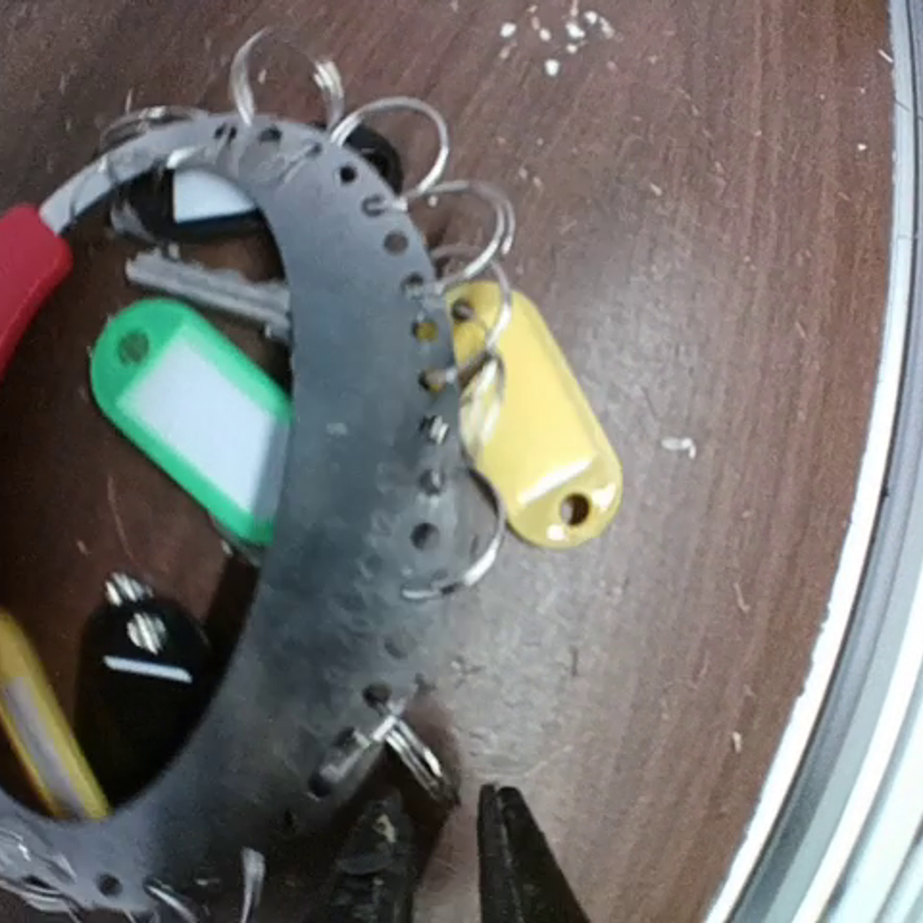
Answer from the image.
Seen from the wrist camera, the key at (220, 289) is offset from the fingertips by 3.9 cm left.
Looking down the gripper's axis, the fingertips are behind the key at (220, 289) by 4.2 cm.
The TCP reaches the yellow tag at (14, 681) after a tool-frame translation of 7.2 cm left, 2.0 cm up and 0.1 cm forward.
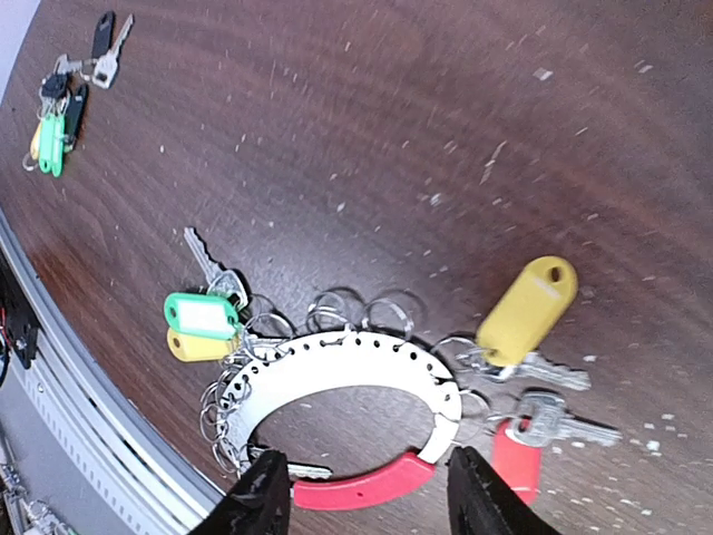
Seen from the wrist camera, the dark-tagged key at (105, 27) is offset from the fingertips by 19.2 cm left.
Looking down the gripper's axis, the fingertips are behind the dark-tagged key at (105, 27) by 18.9 cm.
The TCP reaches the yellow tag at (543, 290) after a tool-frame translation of 6.8 cm right, 2.5 cm up and 5.6 cm forward.
